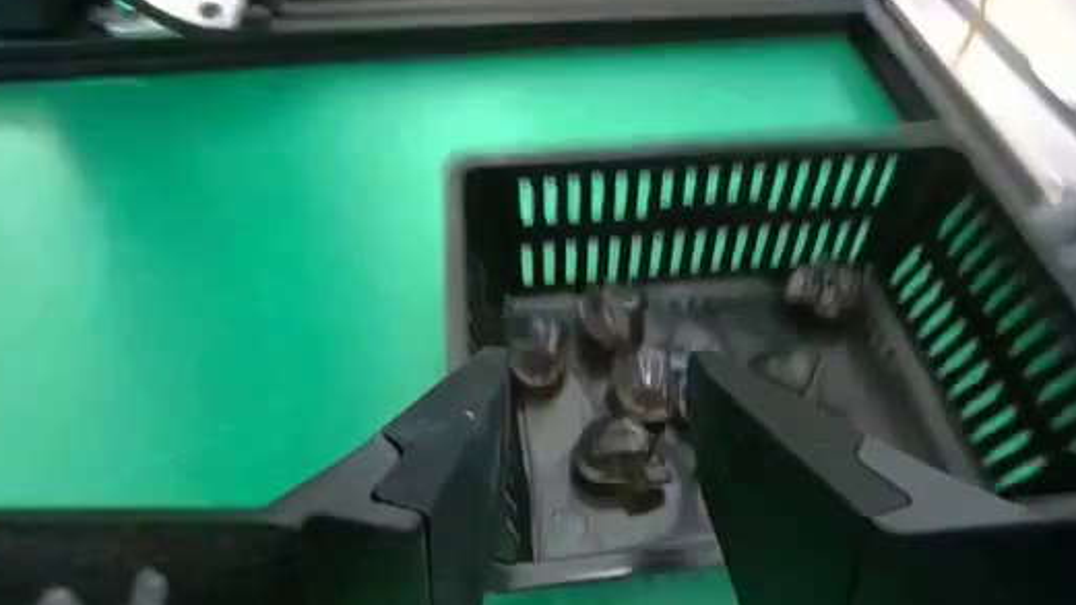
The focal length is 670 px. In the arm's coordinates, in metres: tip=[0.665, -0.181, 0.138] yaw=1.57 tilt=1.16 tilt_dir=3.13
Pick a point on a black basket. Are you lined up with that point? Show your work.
Black basket: at (682, 217)
Where the gripper would land if lowered vertically: (576, 556)
Error right in the picture: about 0.039 m
Error up in the picture: about 0.106 m
Picture right, in the arm's axes = (cos(yaw), sin(yaw)) = (cos(1.57), sin(1.57)) = (0.001, 1.000)
Picture up, in the arm's axes = (-sin(yaw), cos(yaw)) = (-1.000, 0.001)
Move = error right * picture right + error up * picture up = 0.039 * (0.001, 1.000) + 0.106 * (-1.000, 0.001) = (-0.106, 0.039) m
Goal = tip + move = (0.665, -0.181) + (-0.106, 0.039) = (0.559, -0.142) m
Length of the move = sqrt((-0.106)^2 + 0.039^2) = 0.113 m
Lined up (within 0.02 m)? 0.113 >= 0.02, so no
